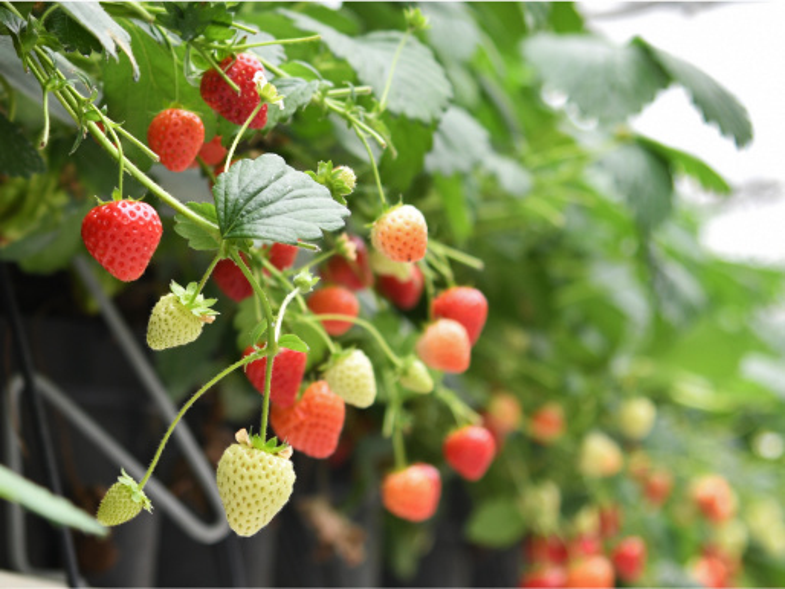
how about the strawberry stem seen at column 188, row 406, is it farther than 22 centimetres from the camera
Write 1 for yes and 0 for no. 1
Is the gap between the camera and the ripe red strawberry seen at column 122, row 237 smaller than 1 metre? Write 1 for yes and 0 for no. 1
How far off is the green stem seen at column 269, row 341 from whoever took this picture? 47.3 centimetres
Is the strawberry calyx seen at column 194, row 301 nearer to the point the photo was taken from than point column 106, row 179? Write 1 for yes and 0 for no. 1
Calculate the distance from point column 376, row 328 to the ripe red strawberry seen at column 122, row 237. 23.8 centimetres
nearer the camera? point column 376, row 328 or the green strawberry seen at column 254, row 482 the green strawberry seen at column 254, row 482
